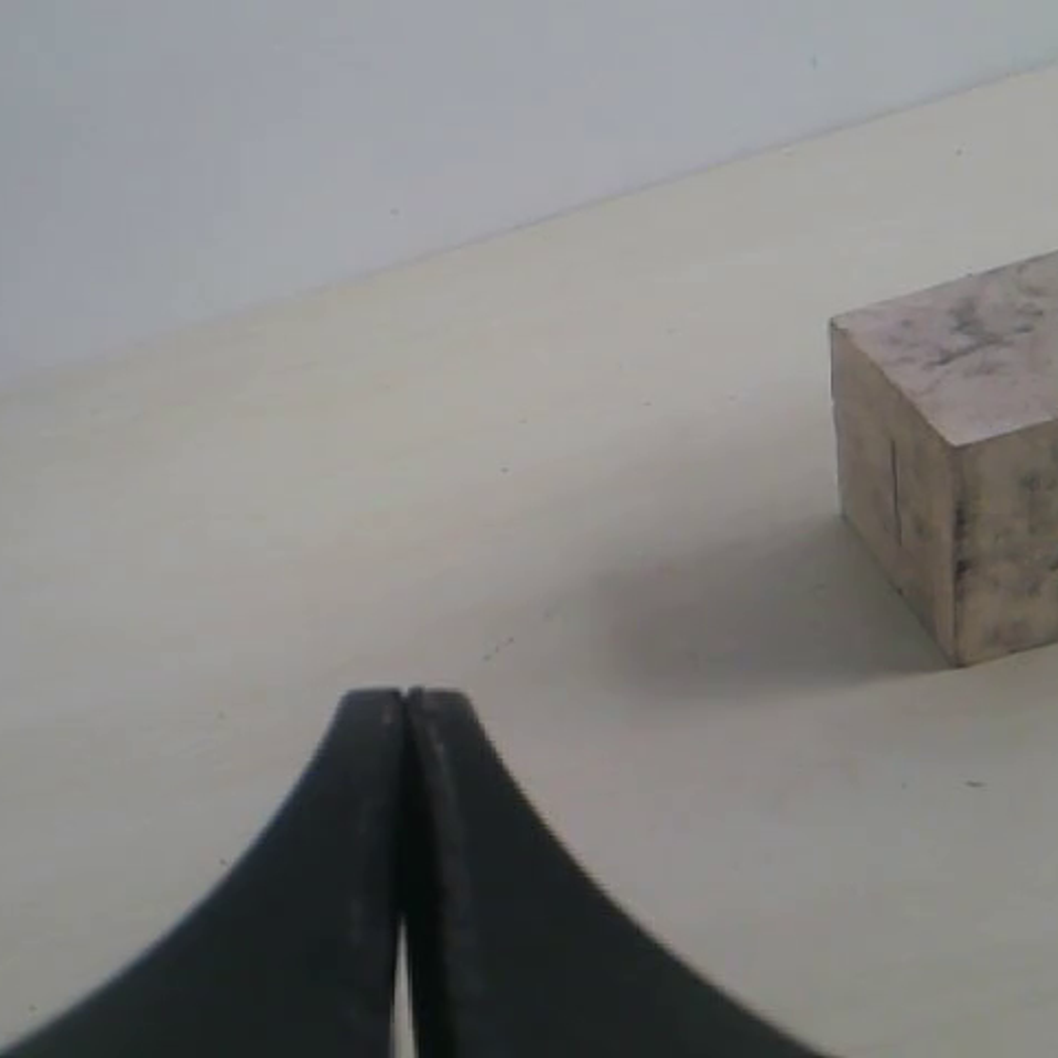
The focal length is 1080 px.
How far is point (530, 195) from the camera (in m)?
0.65
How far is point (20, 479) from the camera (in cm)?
59.4
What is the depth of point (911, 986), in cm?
24.8
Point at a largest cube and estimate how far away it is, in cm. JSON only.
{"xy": [992, 441], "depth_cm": 26.5}
